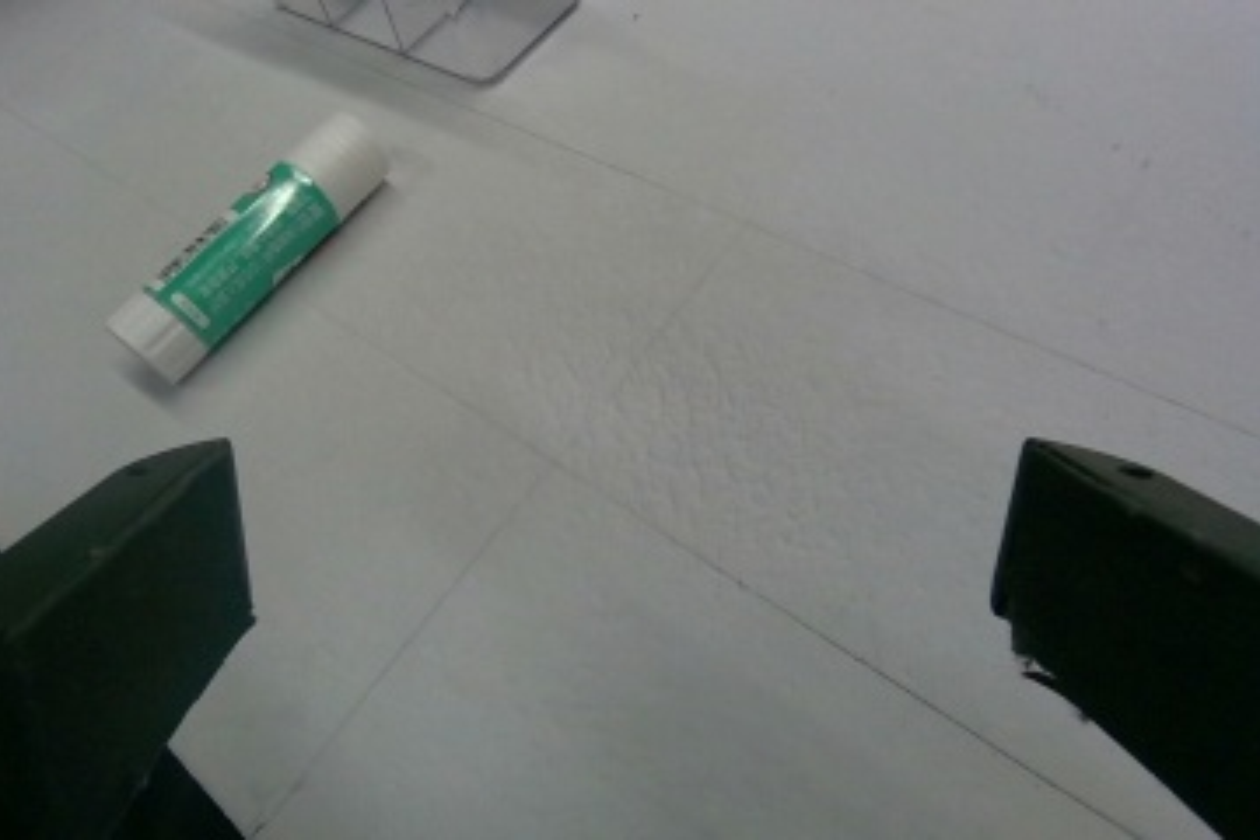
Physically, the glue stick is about 0.097 m in length.
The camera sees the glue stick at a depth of 0.221 m.
